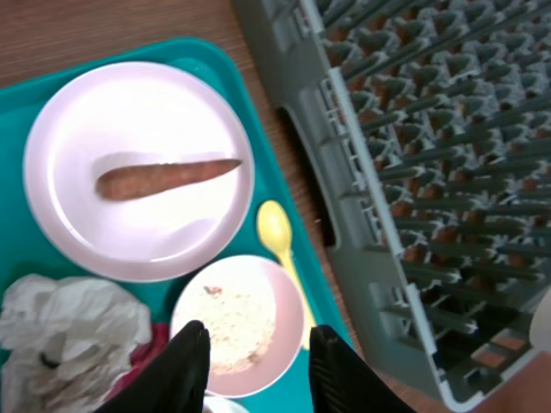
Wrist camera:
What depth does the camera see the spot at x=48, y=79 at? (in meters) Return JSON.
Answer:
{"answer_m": 0.288}
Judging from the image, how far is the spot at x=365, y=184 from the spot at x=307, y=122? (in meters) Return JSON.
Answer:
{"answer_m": 0.080}
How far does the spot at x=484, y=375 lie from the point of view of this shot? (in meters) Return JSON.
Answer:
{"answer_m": 0.370}
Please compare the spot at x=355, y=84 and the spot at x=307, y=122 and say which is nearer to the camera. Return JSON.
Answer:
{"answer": "spot at x=307, y=122"}
